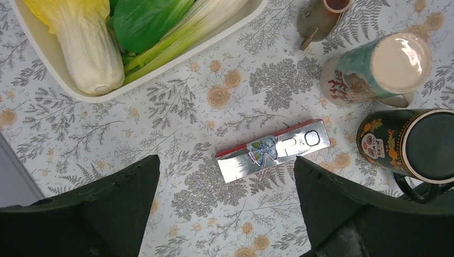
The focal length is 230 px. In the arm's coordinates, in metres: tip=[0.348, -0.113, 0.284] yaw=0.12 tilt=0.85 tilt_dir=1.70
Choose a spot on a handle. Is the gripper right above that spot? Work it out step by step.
Handle: pixel (401, 103)
Spot straight below the gripper: (227, 138)
Offset right in the picture ≈ 0.272 m
Offset up in the picture ≈ 0.060 m
Picture right, in the arm's axes = (cos(yaw), sin(yaw)) = (cos(0.12), sin(0.12)) = (0.993, 0.120)
Picture up, in the arm's axes = (-sin(yaw), cos(yaw)) = (-0.120, 0.993)
Move = offset right × picture right + offset up × picture up = 0.272 × (0.993, 0.120) + 0.060 × (-0.120, 0.993) = (0.263, 0.092) m
Goal = tip + move = (0.348, -0.113) + (0.263, 0.092) = (0.611, -0.021) m
Length of the move = √(0.263² + 0.092²) = 0.279 m
Lined up (within 0.02 m)? 0.279 ≥ 0.02, so no
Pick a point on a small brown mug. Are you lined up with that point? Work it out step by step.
Small brown mug: pixel (319, 17)
Spot straight below the gripper: (227, 138)
Offset right in the picture ≈ 0.137 m
Offset up in the picture ≈ 0.186 m
Picture right, in the arm's axes = (cos(yaw), sin(yaw)) = (cos(0.12), sin(0.12)) = (0.993, 0.120)
Picture up, in the arm's axes = (-sin(yaw), cos(yaw)) = (-0.120, 0.993)
Move = offset right × picture right + offset up × picture up = 0.137 × (0.993, 0.120) + 0.186 × (-0.120, 0.993) = (0.114, 0.201) m
Goal = tip + move = (0.348, -0.113) + (0.114, 0.201) = (0.462, 0.088) m
Length of the move = √(0.114² + 0.201²) = 0.231 m
Lined up (within 0.02 m)? 0.231 ≥ 0.02, so no
